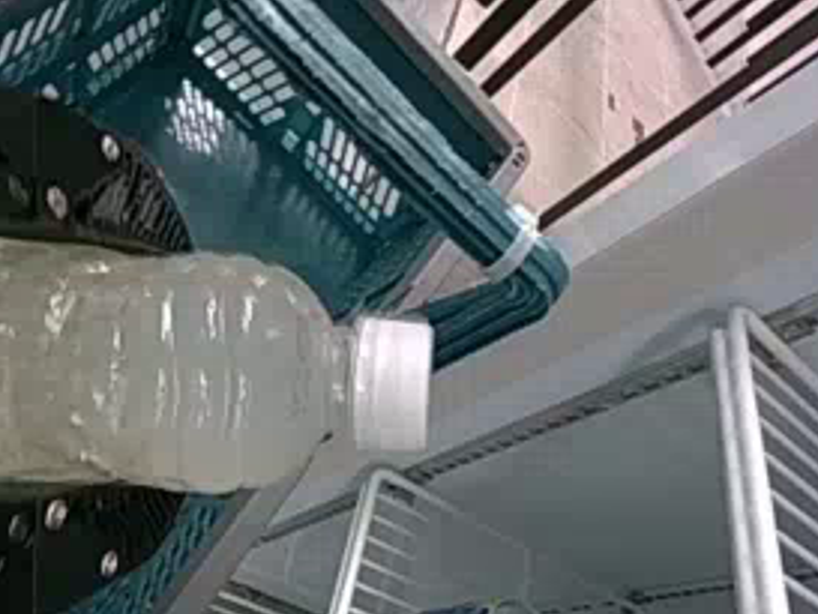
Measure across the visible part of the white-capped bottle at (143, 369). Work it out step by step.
Actual size ≈ 5.0 cm
Opposite edges: (142, 483), (146, 255)
Size in pixels = √((146 - 142)² + (483 - 255)²) = 228 px
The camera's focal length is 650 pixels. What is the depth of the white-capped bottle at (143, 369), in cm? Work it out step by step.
Distance = focal length × actual size / size in pixels = 650 × 5.0 / 228 = 14.3 cm
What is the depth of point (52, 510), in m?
0.128
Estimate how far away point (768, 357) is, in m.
0.308
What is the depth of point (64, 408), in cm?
13.5
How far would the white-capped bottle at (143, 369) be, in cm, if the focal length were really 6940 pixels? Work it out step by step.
Distance = focal length × actual size / size in pixels = 6940 × 5.0 / 228 = 152.2 cm
